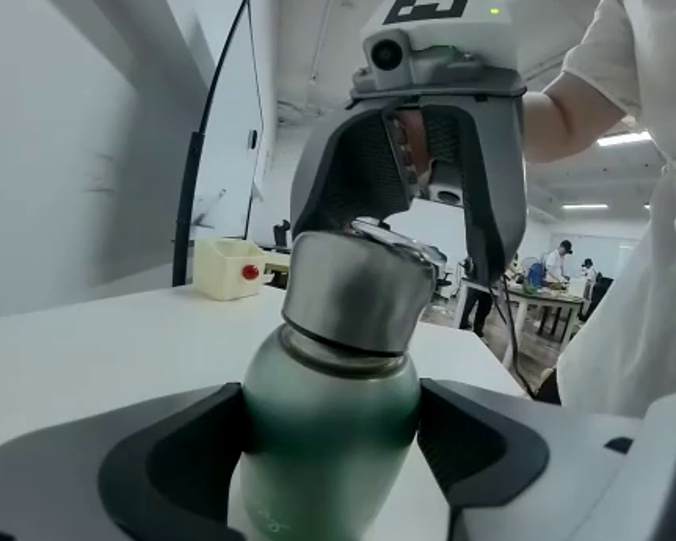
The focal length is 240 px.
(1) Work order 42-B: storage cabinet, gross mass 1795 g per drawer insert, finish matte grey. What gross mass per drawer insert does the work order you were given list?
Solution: The work order lists a gross mass of 1795 g per drawer insert.
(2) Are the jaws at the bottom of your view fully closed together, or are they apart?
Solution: They are apart, held partly open around an object.
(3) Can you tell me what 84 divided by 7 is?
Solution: 12
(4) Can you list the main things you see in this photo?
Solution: I can see a green bottle with a metal lid, two grippers, a white table, a cream box with a red button, a whiteboard and some people.
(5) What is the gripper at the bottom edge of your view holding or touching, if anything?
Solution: A green bottle
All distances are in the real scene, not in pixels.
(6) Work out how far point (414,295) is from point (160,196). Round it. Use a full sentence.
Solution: The 3D distance between point (414,295) and point (160,196) comes to 120cm.
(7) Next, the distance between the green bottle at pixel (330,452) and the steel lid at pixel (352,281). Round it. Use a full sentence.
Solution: The 3D distance between the green bottle at pixel (330,452) and the steel lid at pixel (352,281) comes to 6cm.
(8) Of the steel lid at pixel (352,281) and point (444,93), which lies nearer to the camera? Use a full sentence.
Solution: Out of the steel lid at pixel (352,281) and point (444,93), closest to the camera is the steel lid at pixel (352,281).
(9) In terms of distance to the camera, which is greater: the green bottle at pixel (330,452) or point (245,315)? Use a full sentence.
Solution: As for the green bottle at pixel (330,452) and point (245,315), the farther away is point (245,315).
